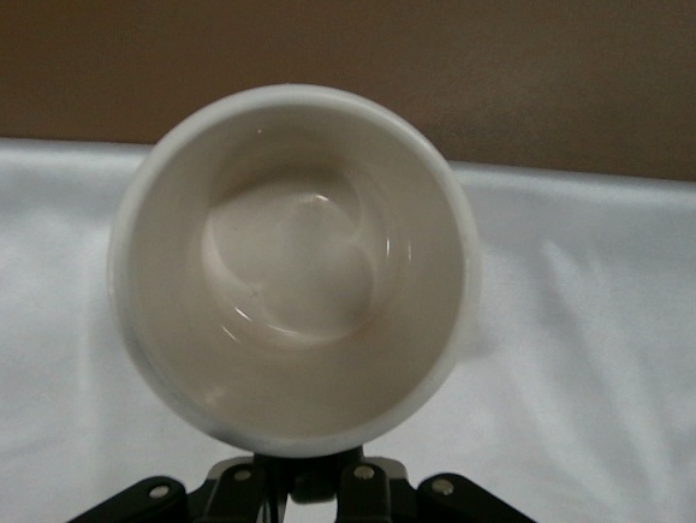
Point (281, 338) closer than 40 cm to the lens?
Yes

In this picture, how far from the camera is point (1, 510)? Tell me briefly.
About 23.6 cm.

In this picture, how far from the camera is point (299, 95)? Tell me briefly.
Close to 13.6 cm.

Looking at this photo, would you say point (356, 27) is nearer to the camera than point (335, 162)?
No

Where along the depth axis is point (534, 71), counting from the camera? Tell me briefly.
Depth: 23.4 cm.

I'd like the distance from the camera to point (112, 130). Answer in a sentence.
Point (112, 130) sits about 22.9 cm away.

